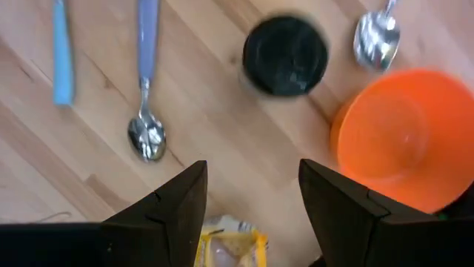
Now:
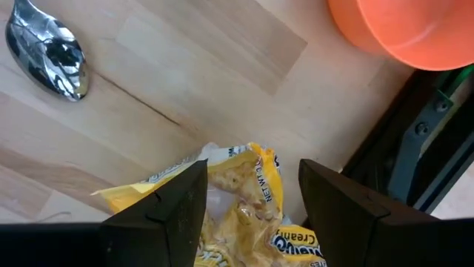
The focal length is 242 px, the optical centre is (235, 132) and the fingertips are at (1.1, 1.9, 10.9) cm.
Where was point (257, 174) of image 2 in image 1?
[251, 253]
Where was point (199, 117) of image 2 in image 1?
[226, 194]
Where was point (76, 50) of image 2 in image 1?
[161, 132]
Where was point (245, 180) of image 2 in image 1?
[244, 252]
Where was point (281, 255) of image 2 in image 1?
out of view
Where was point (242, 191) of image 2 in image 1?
[240, 260]
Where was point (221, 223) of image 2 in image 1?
out of view
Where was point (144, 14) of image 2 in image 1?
[208, 121]
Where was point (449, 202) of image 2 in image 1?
out of view
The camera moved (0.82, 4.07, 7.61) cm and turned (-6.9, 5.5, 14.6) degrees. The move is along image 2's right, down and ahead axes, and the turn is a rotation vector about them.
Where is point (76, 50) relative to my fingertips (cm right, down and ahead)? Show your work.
Same point in image 1: (161, 132)
Lens distortion: small
With the camera's turn undone = (161, 132) rotated by (6.9, -5.5, -14.6) degrees = (133, 125)
Shift in y = 125 - 50 = 75 px
Pixels from centre = 125 - 132 = -7 px
Depth = (focal length * move down - pixels from centre * move ahead) / shift = (242 * 4.07 - (-7) * 7.61) / 75 = (984.94 - (-53.27)) / 75 = 1038.21 / 75 = 13.8 cm
Right of the camera ~ -9.2 cm
Down from the camera ~ -4.8 cm
From the fingertips = (right, down, depth) - fingertips = (-9.2, -4.8, 13.8) - (1.1, 1.9, 10.9) = (-10.3, -6.7, 2.9) cm
Between the fingers? no
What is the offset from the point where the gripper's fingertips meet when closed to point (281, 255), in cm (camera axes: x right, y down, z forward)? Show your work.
Same point in image 1: out of view, so can't triangulate
Depth by eye ~ 13.2 cm
Right of the camera = (x - centre x) * depth / focal length = (281 - 235) * 13.2 / 242 = 2.5 cm
Down from the camera = (y - centre y) * depth / focal length = (255 - 132) * 13.2 / 242 = 6.7 cm
From the fingertips = (right, down, depth) - fingertips = (2.5, 6.7, 13.2) - (1.1, 1.9, 10.9) = (1.4, 4.8, 2.3) cm
Between the fingers? no
